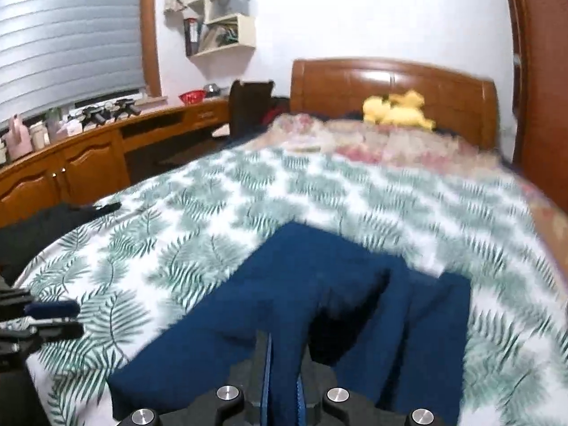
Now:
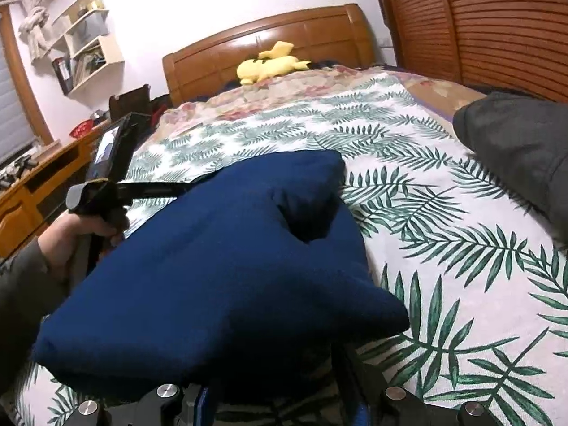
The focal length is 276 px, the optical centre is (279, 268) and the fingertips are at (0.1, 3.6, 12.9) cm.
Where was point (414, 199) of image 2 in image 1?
[517, 370]
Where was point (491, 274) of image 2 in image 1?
out of view
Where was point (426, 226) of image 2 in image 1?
[519, 406]
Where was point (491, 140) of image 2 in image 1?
out of view
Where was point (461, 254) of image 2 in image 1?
out of view
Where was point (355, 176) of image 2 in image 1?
[478, 313]
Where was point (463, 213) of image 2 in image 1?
[546, 400]
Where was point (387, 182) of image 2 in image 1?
[503, 338]
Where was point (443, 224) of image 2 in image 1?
[531, 408]
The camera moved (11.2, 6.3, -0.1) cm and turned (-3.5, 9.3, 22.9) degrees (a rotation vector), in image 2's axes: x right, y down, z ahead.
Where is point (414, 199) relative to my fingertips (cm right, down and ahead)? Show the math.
Same point in image 1: (517, 370)
Lens distortion: too large to triangulate
Depth by eye ≈ 24.4 cm
Right of the camera ≈ 13.4 cm
Down from the camera ≈ -6.8 cm
From the fingertips = (right, down, depth) − fingertips = (13.4, -6.8, 24.4) − (0.1, 3.6, 12.9) = (13.3, -10.4, 11.5) cm
Between the fingers? no
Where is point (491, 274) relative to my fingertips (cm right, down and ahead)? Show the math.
Same point in image 1: out of view, so can't triangulate
Depth by eye ≈ 14.4 cm
Right of the camera ≈ 14.1 cm
Down from the camera ≈ 0.4 cm
From the fingertips = (right, down, depth) − fingertips = (14.1, 0.4, 14.4) − (0.1, 3.6, 12.9) = (14.0, -3.2, 1.5) cm
Between the fingers? no
